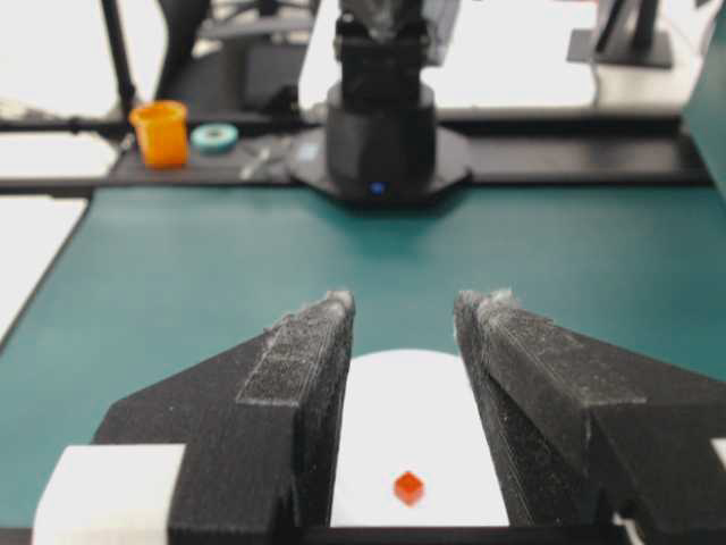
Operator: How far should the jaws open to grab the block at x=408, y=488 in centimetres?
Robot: 1.8 cm
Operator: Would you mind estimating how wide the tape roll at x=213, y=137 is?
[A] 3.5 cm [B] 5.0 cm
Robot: [B]
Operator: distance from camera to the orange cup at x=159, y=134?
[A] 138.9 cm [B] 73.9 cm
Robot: [B]
